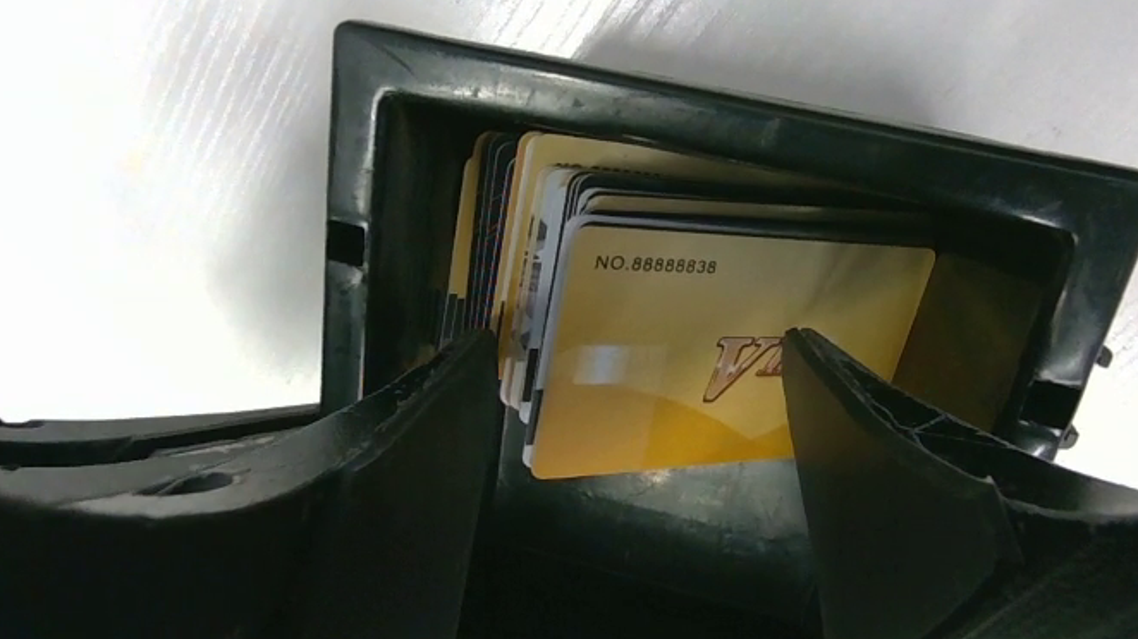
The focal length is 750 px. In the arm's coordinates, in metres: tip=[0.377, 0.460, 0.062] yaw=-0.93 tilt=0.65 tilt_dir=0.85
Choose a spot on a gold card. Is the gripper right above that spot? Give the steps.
Gold card: at (683, 299)
Where the gripper would land: (638, 342)
Offset right in the picture ≈ 0.011 m
Offset up in the picture ≈ 0.011 m
Picture right, in the arm's axes = (cos(yaw), sin(yaw)) = (cos(-0.93), sin(-0.93)) = (0.598, -0.802)
Picture up, in the arm's axes = (-sin(yaw), cos(yaw)) = (0.802, 0.598)
Move = offset right × picture right + offset up × picture up = 0.011 × (0.598, -0.802) + 0.011 × (0.802, 0.598) = (0.015, -0.002) m
New position = tip + move = (0.377, 0.460) + (0.015, -0.002) = (0.392, 0.458) m
Length of the move = √(0.015² + (-0.002)²) = 0.015 m
Lined up (within 0.02 m)? 0.015 < 0.02, so yes
